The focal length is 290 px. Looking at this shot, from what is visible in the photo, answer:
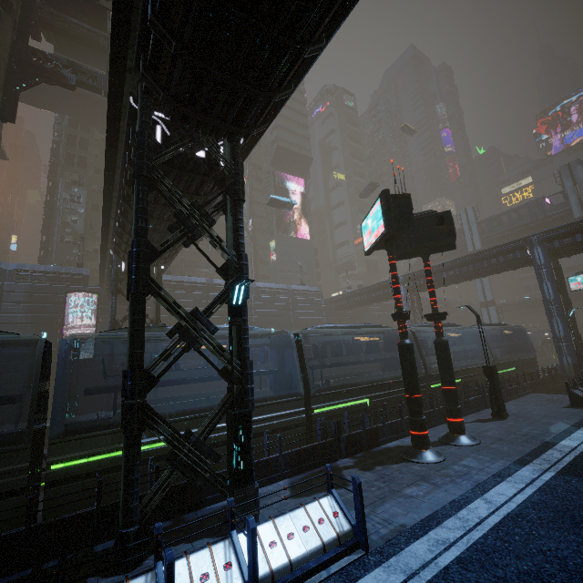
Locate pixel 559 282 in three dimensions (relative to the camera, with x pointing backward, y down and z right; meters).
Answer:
(-24.30, -0.72, 22.36)

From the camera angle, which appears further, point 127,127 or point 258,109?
point 127,127

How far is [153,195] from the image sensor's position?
11.3 m

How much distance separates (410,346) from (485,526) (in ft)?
17.9

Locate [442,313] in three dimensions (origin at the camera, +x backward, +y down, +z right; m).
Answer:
(-12.18, 0.93, 6.30)

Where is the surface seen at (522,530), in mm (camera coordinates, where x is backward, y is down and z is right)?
(-5801, 4758, 4595)

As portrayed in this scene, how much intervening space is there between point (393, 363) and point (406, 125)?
199 feet

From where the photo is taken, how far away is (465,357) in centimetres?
2230

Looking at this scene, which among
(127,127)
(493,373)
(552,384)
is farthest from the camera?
(552,384)

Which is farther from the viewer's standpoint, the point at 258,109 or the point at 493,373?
the point at 493,373

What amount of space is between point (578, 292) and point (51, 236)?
93.7 meters

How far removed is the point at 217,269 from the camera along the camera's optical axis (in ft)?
28.7

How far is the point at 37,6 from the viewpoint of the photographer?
23500 mm

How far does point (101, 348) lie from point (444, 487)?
3064 centimetres

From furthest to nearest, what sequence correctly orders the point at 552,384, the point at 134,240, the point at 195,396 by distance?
the point at 552,384
the point at 195,396
the point at 134,240

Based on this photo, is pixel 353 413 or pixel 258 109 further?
pixel 353 413

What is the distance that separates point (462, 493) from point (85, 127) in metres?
57.1

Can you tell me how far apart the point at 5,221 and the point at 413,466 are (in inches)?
3566

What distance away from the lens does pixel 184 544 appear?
20.4 ft

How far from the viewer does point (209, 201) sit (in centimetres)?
825

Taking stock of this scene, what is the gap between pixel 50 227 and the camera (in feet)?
127

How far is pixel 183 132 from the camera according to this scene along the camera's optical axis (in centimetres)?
911

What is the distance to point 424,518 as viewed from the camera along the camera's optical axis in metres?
6.45
